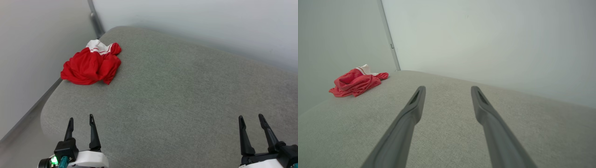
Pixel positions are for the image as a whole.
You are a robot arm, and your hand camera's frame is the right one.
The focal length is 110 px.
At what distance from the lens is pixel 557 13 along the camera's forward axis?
372 mm

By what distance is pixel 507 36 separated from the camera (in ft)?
1.580

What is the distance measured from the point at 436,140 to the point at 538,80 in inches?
19.89

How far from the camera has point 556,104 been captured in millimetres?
306

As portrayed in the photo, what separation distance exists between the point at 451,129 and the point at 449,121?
23 mm

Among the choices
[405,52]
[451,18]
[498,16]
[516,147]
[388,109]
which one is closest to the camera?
[516,147]

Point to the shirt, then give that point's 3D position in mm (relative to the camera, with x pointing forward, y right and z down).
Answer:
(355, 82), at (408, -332, 1)

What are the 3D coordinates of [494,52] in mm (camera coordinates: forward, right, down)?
(537, 232, -141)

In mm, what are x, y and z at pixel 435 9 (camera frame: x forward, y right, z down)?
(615, -57, -398)

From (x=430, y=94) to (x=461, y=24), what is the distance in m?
0.404

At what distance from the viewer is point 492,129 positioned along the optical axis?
2.71 inches

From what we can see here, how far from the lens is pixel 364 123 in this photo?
28.9cm

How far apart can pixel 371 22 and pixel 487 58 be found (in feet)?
2.715

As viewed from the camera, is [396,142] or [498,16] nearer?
[396,142]

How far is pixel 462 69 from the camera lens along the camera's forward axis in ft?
2.204

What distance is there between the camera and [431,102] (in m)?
0.342

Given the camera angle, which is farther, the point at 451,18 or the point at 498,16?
the point at 451,18

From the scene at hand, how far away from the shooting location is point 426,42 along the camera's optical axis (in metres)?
0.742
